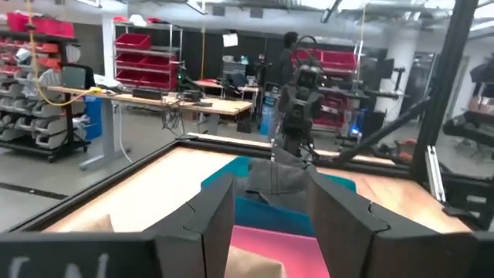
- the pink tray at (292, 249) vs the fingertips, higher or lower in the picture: lower
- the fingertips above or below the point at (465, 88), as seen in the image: below
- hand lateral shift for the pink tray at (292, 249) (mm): right by 44
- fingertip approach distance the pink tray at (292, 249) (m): 0.16
